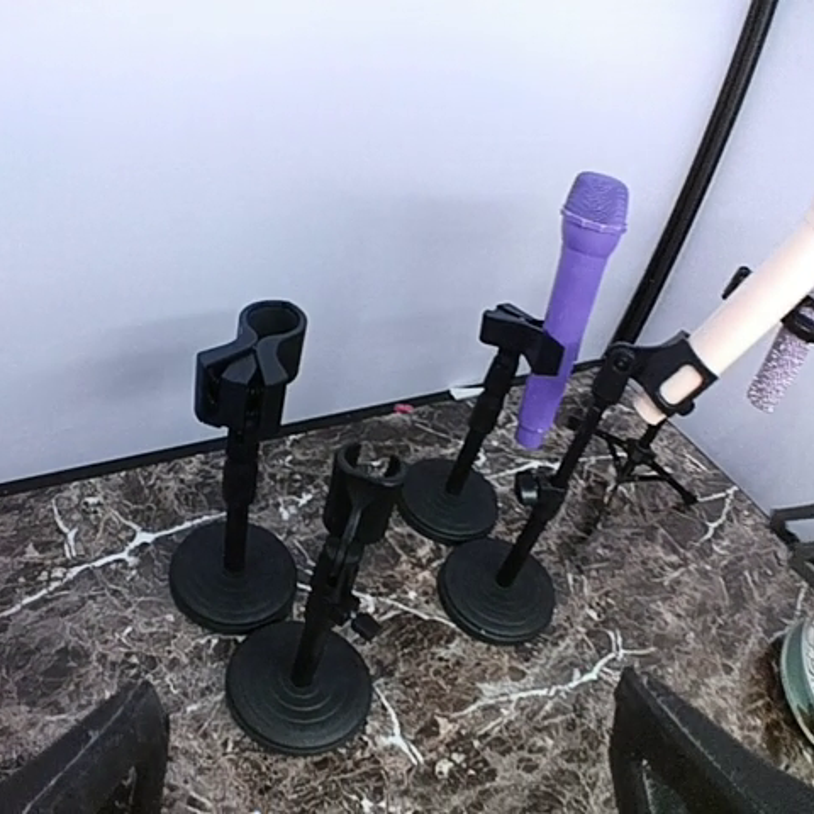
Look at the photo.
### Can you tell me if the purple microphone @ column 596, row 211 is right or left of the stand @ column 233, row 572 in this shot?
right

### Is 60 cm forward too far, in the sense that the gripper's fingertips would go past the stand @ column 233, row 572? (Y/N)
Y

